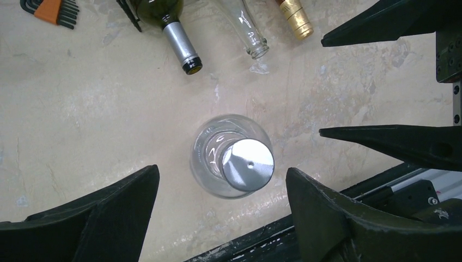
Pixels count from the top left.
Input: From fingertips to the silver cap @ x=247, y=160, what's the distance, in cm? Round it.
Output: 2cm
Input: From fingertips to the bottle @ x=231, y=163, what's the distance, in cm? Round it.
Output: 1cm
